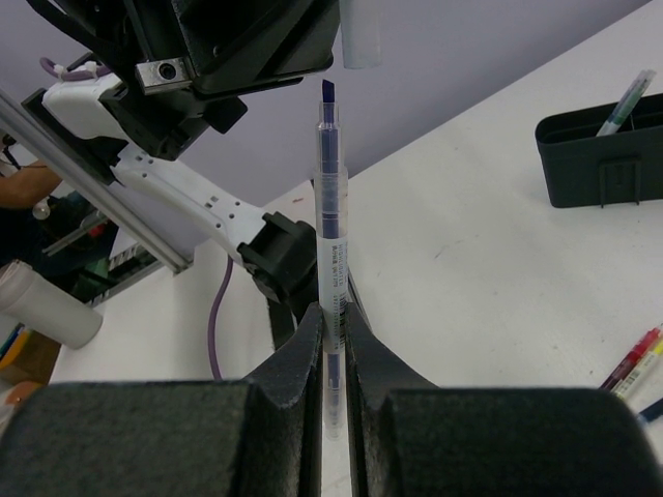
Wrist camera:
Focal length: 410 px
**Tell which is farther away: pixel (x=379, y=281) or pixel (x=207, y=153).**
Pixel (x=207, y=153).

**Tell which is farther away: pixel (x=226, y=462) or pixel (x=274, y=46).**
Pixel (x=274, y=46).

**Tell which is farther away: pixel (x=183, y=16) or pixel (x=363, y=225).**
Pixel (x=363, y=225).

**Work out how far pixel (x=363, y=225) is from pixel (x=183, y=16).**
About 20 in.

**For this image, determine the depth of pixel (x=283, y=237).**
About 18 in.

**How far apart, point to point, are pixel (x=207, y=153) and pixel (x=379, y=281)?**
About 15 in.

